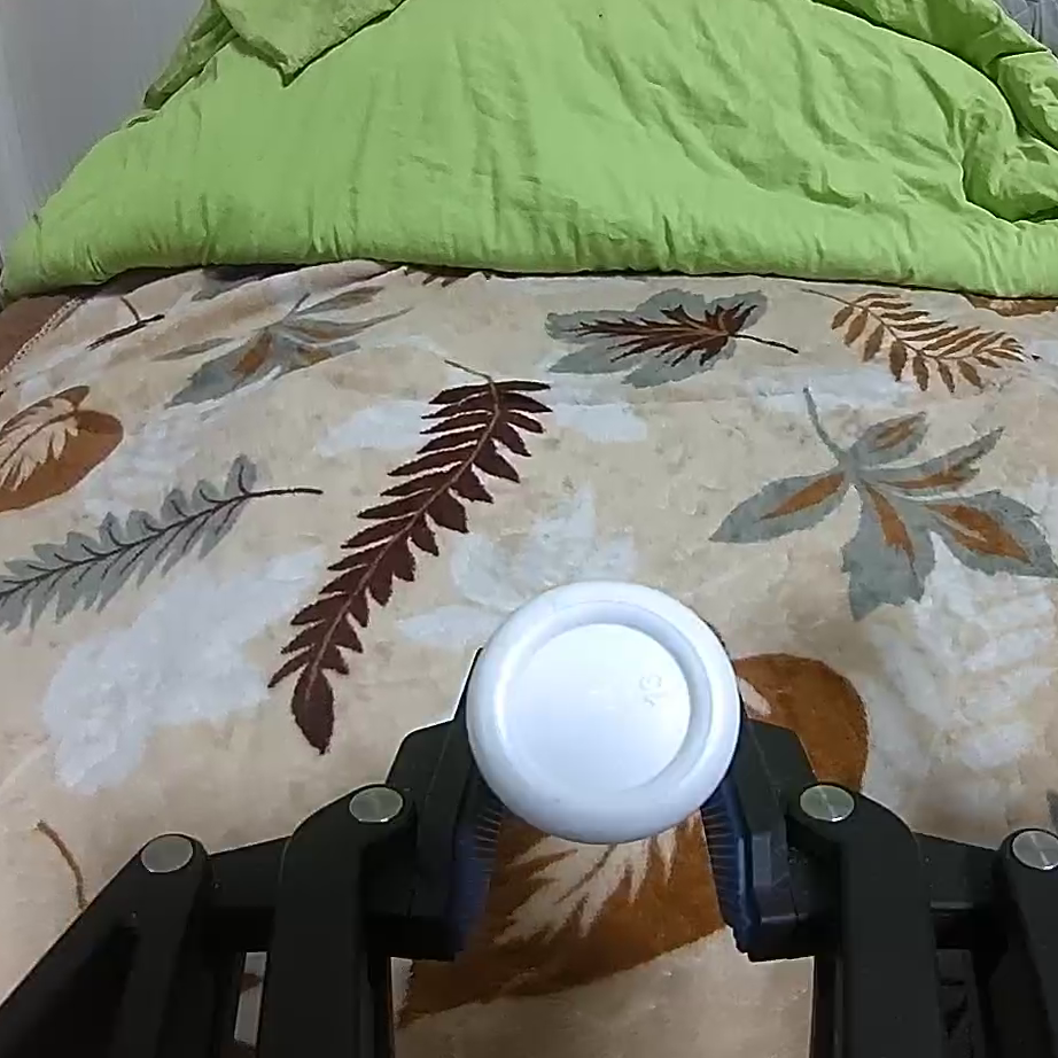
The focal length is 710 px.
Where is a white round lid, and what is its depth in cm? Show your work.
Pixel: (603, 698)
Endpoints: (466, 712), (739, 712)
Span in the image = 739 − 466 = 273 px
Actual span ≈ 3.0 cm
Distance from the camera = focal length × actual span ÷ span in the image = 710 × 3.0 ÷ 273 = 7.8 cm
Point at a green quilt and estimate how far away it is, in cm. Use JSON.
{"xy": [526, 67], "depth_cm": 51.4}
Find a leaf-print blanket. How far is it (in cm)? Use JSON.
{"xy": [176, 574], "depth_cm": 25.7}
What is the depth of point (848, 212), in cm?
52.8
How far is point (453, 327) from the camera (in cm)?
43.8
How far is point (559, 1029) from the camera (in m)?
0.13
